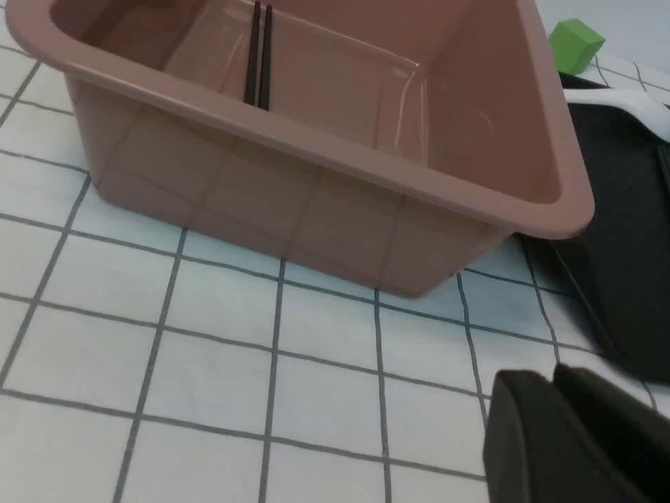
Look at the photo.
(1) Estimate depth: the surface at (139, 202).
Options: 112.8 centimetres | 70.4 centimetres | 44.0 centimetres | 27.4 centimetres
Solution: 27.4 centimetres
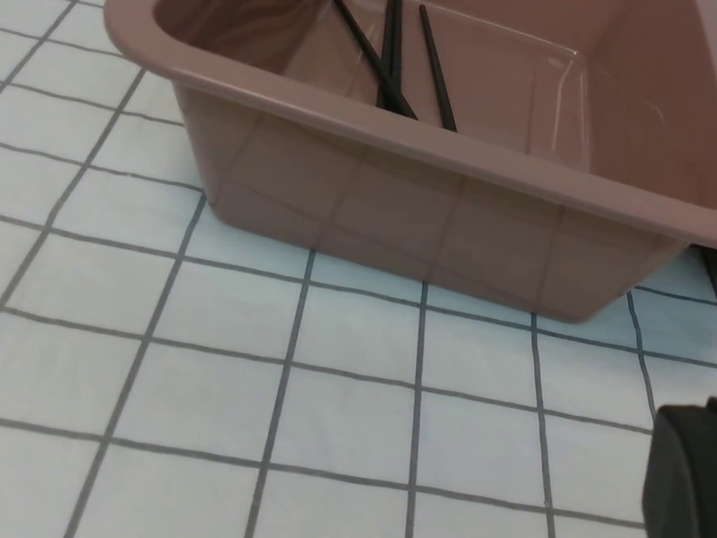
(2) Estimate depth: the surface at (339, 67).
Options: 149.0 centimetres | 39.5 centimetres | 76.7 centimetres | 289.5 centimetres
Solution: 39.5 centimetres
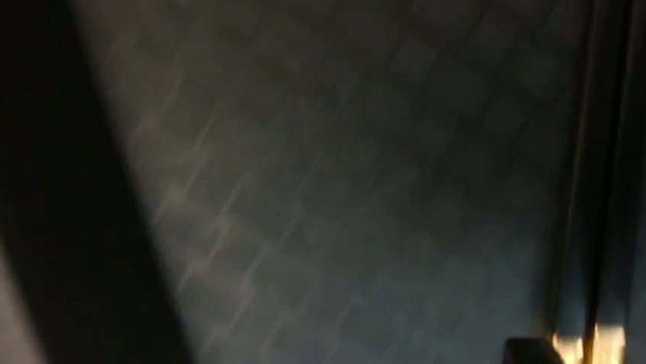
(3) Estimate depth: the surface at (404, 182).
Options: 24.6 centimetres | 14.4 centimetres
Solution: 14.4 centimetres
